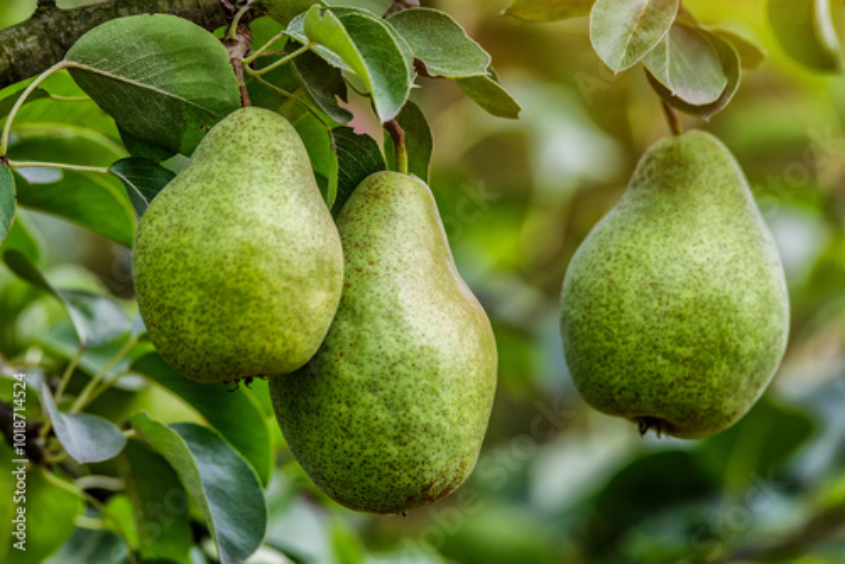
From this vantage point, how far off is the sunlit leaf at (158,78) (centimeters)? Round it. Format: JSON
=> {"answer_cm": 51}
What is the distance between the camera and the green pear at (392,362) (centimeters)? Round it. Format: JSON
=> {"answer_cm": 49}
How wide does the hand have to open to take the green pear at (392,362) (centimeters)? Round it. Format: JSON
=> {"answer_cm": 7}
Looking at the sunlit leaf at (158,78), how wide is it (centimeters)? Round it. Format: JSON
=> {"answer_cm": 4}
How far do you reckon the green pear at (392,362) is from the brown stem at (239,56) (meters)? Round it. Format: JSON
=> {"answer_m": 0.11}
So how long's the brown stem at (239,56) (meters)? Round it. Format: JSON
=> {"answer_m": 0.03}
